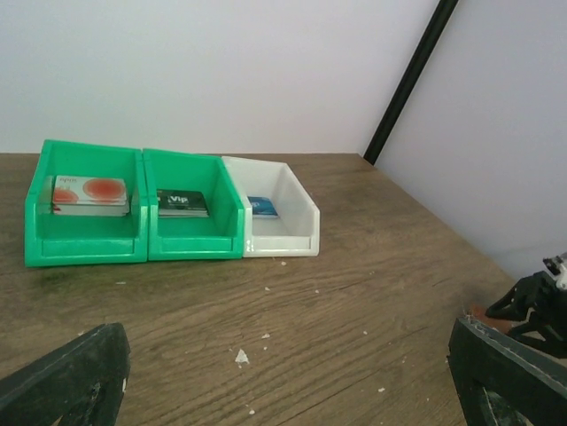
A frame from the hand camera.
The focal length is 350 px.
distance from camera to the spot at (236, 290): 454mm
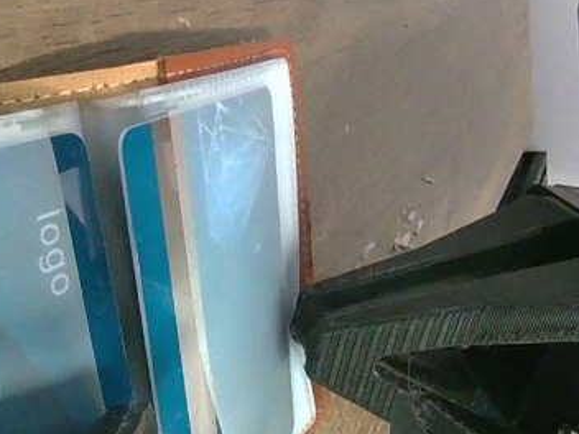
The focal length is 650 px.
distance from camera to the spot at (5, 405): 78mm
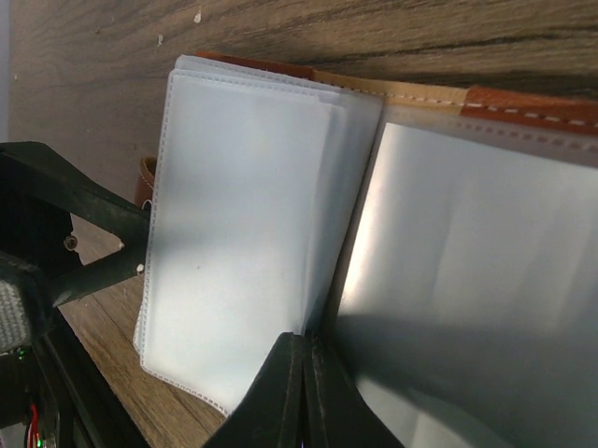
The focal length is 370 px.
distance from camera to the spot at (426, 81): 77mm
